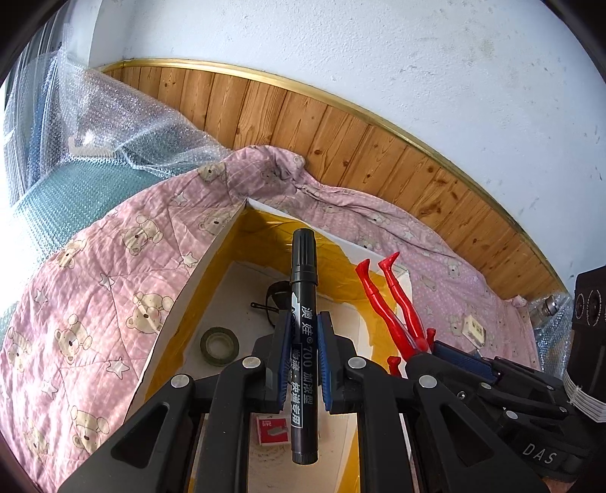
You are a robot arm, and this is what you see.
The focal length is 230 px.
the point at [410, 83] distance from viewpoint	0.323 m.
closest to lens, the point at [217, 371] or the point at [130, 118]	The point at [217, 371].
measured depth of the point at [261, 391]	0.070 m.
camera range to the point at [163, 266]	0.277 m.
